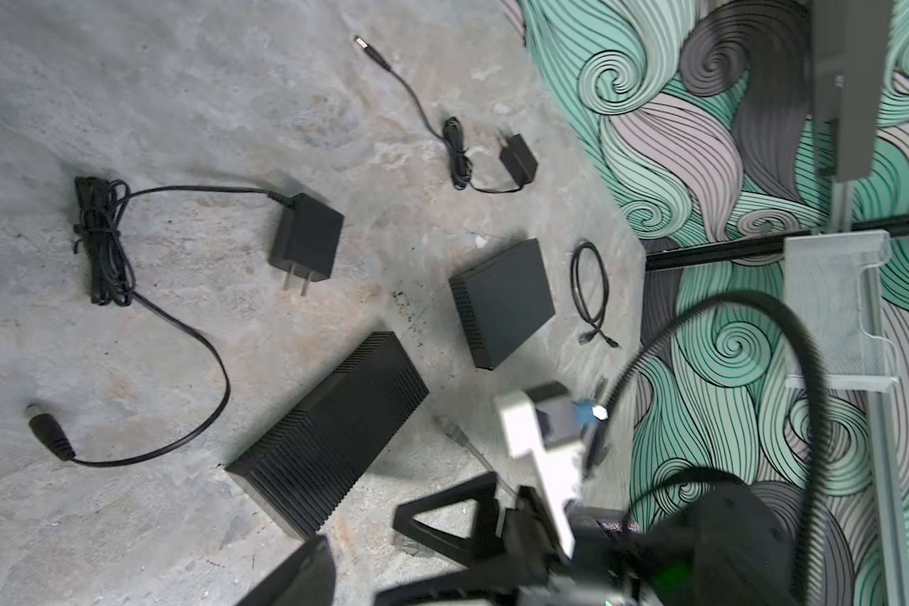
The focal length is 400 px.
Q1. Estimate the gripper-frame move that brings the fingertips to the black power adapter near (x=306, y=240).
1) left by 5.6 inches, then up by 0.4 inches, then forward by 8.6 inches
2) right by 5.6 inches, then up by 0.4 inches, then forward by 8.6 inches
A1. 1)

